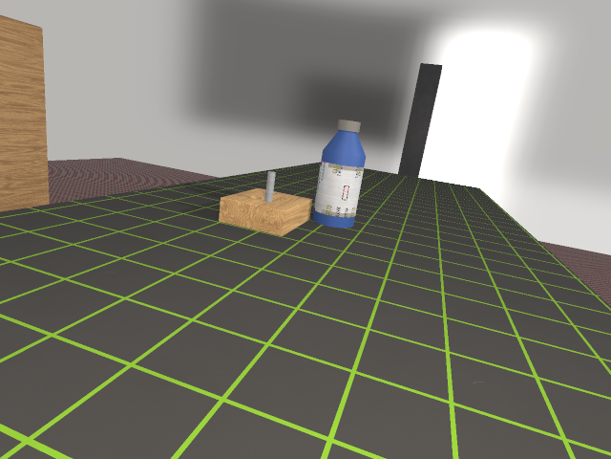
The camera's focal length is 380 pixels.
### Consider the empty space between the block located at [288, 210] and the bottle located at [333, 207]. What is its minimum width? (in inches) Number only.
0.2

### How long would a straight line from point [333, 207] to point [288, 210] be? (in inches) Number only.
3.4

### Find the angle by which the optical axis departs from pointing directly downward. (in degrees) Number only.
75

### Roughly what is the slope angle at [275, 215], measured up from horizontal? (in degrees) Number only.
89

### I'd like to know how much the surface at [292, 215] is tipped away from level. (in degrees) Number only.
90

